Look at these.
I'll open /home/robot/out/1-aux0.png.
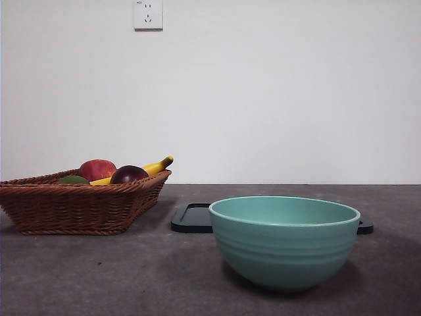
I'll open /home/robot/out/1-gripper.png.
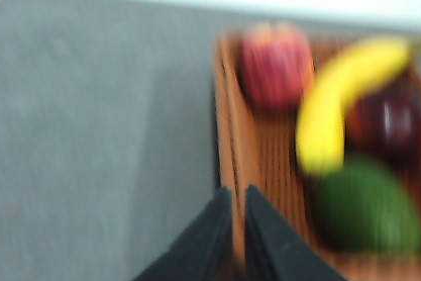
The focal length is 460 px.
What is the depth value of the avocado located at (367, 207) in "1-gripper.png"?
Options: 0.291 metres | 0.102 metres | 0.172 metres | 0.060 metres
0.291 metres
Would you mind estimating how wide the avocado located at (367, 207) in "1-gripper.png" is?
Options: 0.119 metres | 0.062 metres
0.062 metres
